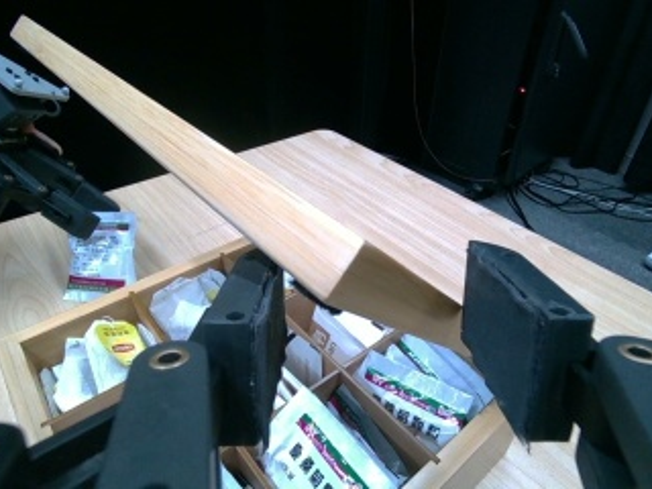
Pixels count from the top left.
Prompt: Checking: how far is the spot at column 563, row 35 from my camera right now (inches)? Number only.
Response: 60.6

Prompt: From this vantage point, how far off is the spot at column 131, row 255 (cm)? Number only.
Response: 41.0

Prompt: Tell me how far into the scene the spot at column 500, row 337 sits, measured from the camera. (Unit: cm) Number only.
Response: 8.3

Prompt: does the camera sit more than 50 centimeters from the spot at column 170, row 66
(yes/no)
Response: Yes

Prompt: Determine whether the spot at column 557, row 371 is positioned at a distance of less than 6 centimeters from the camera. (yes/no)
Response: No

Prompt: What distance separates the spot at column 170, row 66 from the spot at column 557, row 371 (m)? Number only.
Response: 1.193

